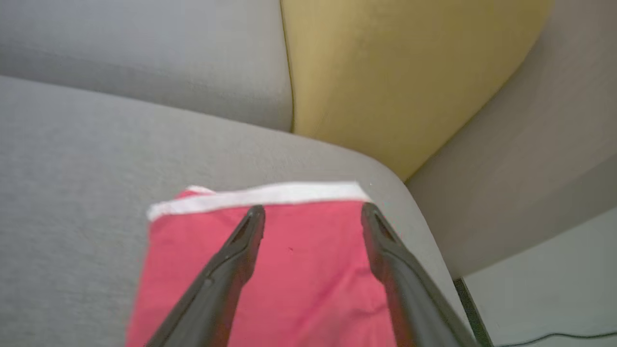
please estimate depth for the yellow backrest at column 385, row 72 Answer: 35.8 cm
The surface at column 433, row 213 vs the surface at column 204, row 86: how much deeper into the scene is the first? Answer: 12.3 cm
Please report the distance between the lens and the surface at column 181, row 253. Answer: 18.9 cm
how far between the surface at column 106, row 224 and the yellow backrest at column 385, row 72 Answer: 38.5 cm
